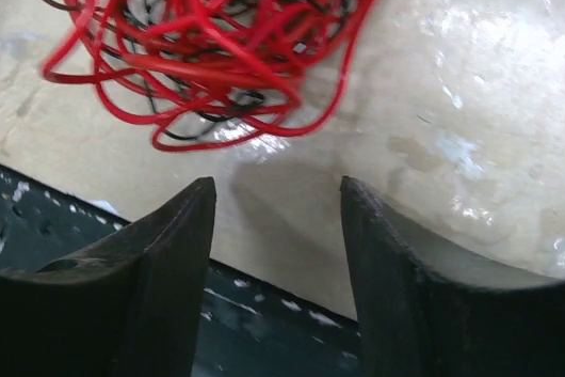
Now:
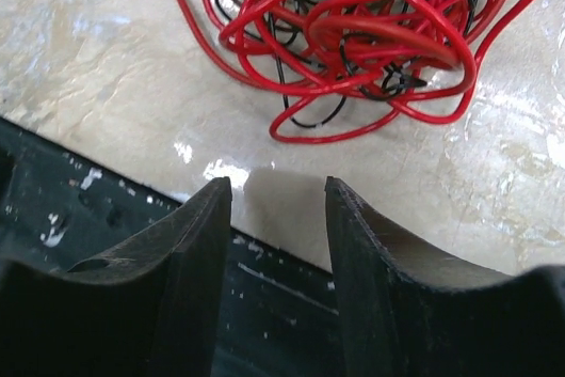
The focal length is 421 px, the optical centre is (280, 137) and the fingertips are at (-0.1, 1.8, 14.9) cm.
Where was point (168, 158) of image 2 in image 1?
[85, 168]
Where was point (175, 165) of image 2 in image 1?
[91, 174]
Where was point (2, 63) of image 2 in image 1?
out of view
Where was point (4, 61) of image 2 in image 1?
out of view
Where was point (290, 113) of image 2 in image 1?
[163, 127]
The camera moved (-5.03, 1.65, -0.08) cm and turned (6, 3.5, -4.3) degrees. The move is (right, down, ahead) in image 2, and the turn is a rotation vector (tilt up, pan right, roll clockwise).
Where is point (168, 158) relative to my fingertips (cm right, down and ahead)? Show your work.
Match in image 1: (85, 168)
Lens distortion: small
With the camera's turn undone = (85, 168) rotated by (-6, -3.5, 4.3) degrees = (47, 198)
Disparity in x = 47 - 168 = -121 px
Pixels from centre = 47 - 280 = -233 px
Depth = (focal length * move right - pixels from centre * move ahead) / disparity = (421 * (-5.03) - (-233) * (-0.08)) / (-121) = (-2117.63 - 18.64) / (-121) = -2136.27 / (-121) = 17.7 cm
Right of the camera = (x - centre x) * depth / focal length = (168 - 280) * 17.7 / 421 = -4.7 cm
Down from the camera = (y - centre y) * depth / focal length = (158 - 137) * 17.7 / 421 = 0.9 cm
From the fingertips = (right, down, depth) - fingertips = (-4.7, 0.9, 17.7) - (-0.1, 1.8, 14.9) = (-4.6, -0.9, 2.8) cm
If I closed now, would that point be between the fingertips? no
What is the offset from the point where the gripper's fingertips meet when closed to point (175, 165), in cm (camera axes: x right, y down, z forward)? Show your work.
Match in image 1: (91, 174)
Lens distortion: small
With the camera's turn undone = (91, 174) rotated by (-6, -3.5, 4.3) degrees = (52, 205)
Disparity in x = 52 - 175 = -123 px
Pixels from centre = 52 - 280 = -228 px
Depth = (focal length * move right - pixels from centre * move ahead) / disparity = (421 * (-5.03) - (-228) * (-0.08)) / (-123) = (-2117.63 - 18.24) / (-123) = -2135.87 / (-123) = 17.4 cm
Right of the camera = (x - centre x) * depth / focal length = (175 - 280) * 17.4 / 421 = -4.3 cm
Down from the camera = (y - centre y) * depth / focal length = (165 - 137) * 17.4 / 421 = 1.2 cm
From the fingertips = (right, down, depth) - fingertips = (-4.3, 1.2, 17.4) - (-0.1, 1.8, 14.9) = (-4.2, -0.6, 2.5) cm
If I closed now, would that point be between the fingertips? no
